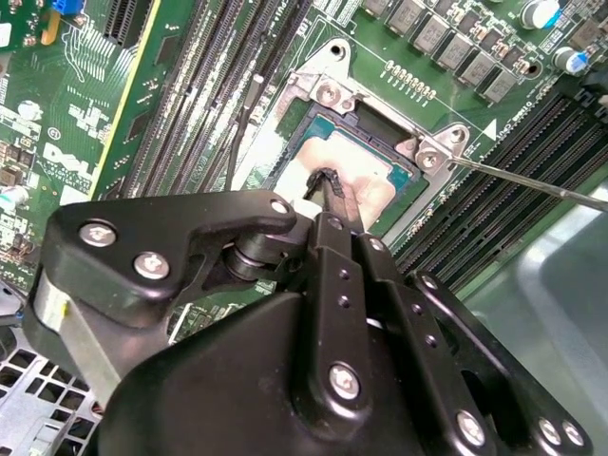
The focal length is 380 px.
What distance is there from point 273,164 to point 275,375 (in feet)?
0.341

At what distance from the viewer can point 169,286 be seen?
0.225 ft

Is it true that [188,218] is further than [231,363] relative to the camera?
Yes

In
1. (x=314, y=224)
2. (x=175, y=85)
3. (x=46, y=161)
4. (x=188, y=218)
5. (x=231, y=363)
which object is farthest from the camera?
(x=46, y=161)

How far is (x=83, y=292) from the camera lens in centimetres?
6.7

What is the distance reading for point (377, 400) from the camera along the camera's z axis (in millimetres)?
71

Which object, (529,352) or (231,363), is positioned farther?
(529,352)

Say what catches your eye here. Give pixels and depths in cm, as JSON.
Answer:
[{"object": "cpu", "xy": [366, 164], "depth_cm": 14.8}]

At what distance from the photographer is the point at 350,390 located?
0.062 metres

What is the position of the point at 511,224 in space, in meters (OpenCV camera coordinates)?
(0.092, 0.000, 0.166)

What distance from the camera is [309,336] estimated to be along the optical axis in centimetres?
7.1

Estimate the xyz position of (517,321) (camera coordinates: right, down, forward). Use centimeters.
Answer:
(9.3, 4.2, 16.1)

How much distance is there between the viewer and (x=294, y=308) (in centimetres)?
8.4

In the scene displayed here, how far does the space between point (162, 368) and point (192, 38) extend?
4.59 inches

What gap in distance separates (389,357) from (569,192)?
0.215ft

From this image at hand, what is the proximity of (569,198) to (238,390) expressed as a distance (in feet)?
0.313

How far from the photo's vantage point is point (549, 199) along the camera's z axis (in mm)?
156

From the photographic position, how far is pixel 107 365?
6.2 cm
